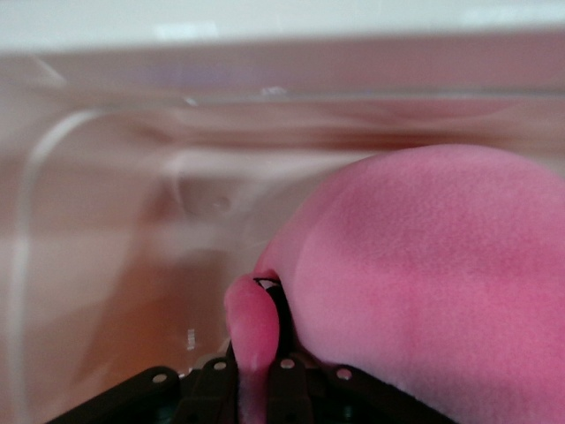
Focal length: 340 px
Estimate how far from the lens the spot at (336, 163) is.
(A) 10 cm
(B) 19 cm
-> (B) 19 cm
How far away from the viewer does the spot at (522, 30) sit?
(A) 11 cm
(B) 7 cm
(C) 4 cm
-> (A) 11 cm
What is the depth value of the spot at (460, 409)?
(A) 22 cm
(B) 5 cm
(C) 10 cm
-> (C) 10 cm
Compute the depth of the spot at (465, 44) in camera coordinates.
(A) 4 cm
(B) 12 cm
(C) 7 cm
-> (B) 12 cm
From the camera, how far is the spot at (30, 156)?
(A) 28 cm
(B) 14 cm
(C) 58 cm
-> (B) 14 cm
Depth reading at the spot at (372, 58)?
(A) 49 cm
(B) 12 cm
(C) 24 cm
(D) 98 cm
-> (B) 12 cm
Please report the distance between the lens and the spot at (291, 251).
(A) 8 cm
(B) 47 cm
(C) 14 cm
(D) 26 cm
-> (C) 14 cm
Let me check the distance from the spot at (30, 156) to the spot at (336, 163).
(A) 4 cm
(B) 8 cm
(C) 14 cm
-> (C) 14 cm
